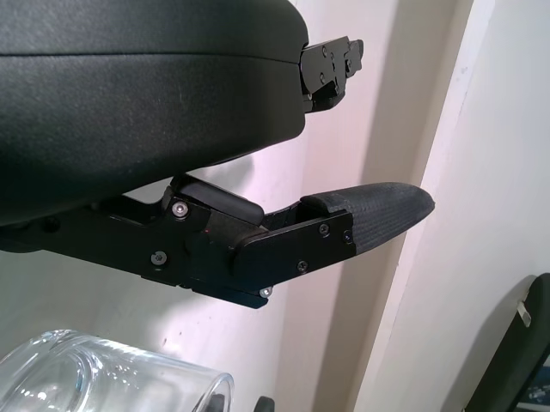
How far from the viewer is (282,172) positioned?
1.483ft

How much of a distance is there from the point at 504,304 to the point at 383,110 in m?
0.46

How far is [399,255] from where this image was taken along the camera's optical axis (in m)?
0.58

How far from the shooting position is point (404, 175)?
57.7 cm

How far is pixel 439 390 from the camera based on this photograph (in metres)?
0.77

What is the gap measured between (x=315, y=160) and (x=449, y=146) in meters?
0.21

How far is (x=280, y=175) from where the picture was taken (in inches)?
17.71

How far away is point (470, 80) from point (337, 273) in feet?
1.36

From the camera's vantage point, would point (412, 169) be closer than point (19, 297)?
No

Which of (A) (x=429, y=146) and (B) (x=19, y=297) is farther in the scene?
(A) (x=429, y=146)

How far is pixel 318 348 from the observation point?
78.0 cm

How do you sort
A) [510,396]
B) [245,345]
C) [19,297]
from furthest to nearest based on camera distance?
[510,396], [245,345], [19,297]

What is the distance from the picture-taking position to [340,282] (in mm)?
700

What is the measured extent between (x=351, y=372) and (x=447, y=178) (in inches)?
20.23

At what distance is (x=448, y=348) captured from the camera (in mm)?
716

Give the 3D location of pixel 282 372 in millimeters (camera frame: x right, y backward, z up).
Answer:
(20, -828, -414)

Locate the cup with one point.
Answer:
(102, 378)

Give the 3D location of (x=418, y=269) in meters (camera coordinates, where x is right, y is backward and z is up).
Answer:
(0.276, -0.646, -0.126)
